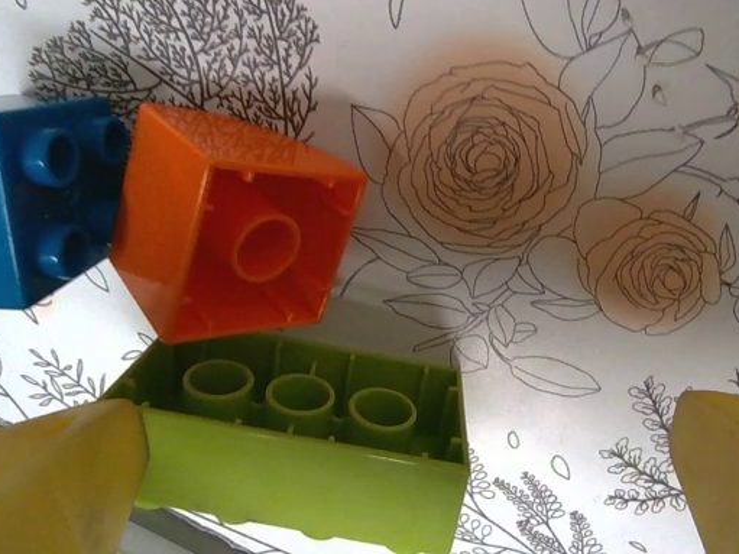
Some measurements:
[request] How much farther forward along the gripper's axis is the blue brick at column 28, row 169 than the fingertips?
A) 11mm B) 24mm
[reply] A
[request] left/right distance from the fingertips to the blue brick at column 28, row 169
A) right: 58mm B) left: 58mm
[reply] B
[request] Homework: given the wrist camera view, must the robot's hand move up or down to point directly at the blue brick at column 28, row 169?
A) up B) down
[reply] A
